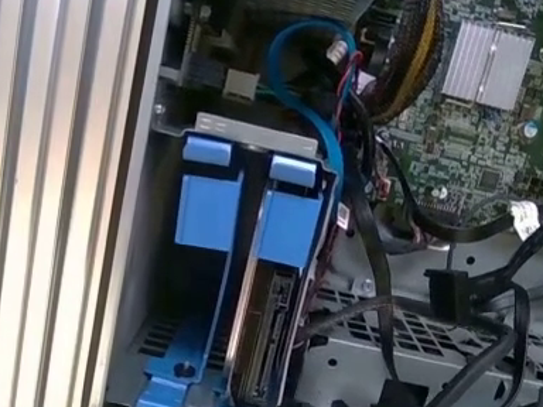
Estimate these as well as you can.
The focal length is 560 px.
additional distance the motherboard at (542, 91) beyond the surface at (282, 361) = 10.4 cm.
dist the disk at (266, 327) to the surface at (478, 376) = 12.5 cm.
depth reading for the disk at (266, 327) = 21.8 cm.
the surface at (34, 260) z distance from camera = 37.4 cm.
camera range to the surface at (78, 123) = 36.1 cm.
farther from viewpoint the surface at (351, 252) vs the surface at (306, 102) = The surface at (351, 252).
